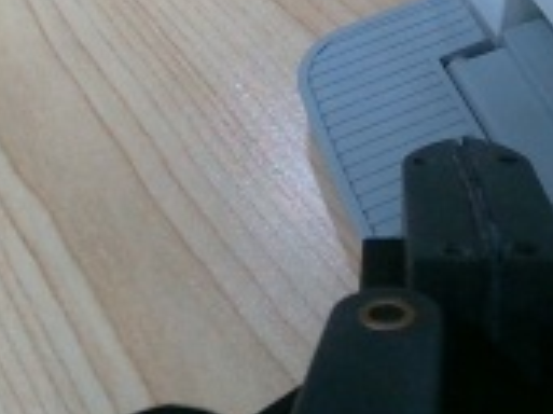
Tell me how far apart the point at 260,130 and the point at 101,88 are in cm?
3.7

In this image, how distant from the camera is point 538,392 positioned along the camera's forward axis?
0.072 metres

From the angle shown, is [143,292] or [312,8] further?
[312,8]

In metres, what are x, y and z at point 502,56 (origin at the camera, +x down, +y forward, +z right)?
(-0.024, 0.108, 0.036)

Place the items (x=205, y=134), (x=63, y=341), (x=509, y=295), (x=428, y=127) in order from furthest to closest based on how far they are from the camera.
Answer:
(x=205, y=134) → (x=63, y=341) → (x=428, y=127) → (x=509, y=295)

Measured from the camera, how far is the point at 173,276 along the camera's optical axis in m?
0.130

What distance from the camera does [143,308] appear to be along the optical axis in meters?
0.127

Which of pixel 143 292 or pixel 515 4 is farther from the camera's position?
pixel 143 292

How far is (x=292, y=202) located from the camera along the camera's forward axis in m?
0.135

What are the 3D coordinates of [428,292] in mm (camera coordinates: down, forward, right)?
(9, 74, 16)

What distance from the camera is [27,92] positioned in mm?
160

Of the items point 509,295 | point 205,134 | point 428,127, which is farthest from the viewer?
point 205,134

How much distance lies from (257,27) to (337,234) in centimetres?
5.9

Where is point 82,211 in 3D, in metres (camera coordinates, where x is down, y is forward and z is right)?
(0.001, 0.140, -0.035)

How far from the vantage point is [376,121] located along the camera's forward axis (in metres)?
0.106

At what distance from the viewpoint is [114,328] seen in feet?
0.413

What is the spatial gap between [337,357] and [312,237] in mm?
67

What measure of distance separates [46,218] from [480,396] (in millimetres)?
94

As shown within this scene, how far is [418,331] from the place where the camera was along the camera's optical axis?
6.5 centimetres

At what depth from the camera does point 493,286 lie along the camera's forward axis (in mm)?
72

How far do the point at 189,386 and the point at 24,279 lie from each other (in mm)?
37

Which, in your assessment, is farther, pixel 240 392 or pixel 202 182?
pixel 202 182
